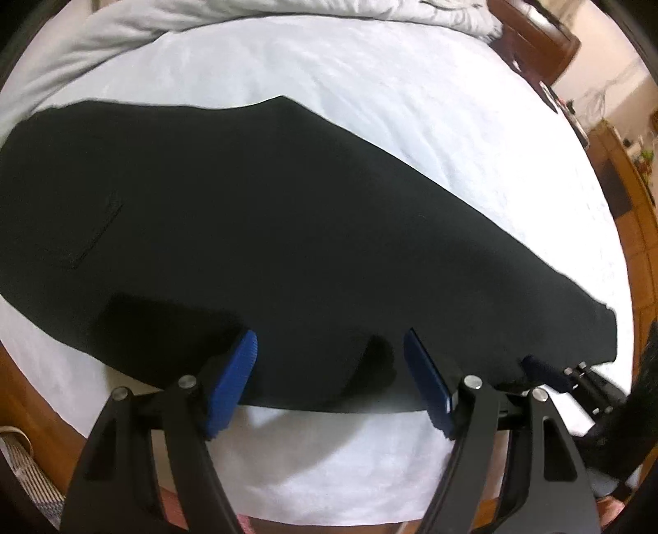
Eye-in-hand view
**Question:** How far is the spot at (348, 72) from me, looking through this camera?
**Answer:** 247 millimetres

**Question:** What's the camera's distance to the bed seen at (411, 90)?
**Answer:** 270 millimetres

**Question:** Please compare the spot at (430, 453) and the spot at (447, 419) and say which is nearer to the camera.
**Answer:** The spot at (447, 419)

**Question:** I'd like the distance from the camera to the pants seen at (287, 229).
**Answer:** 152 millimetres

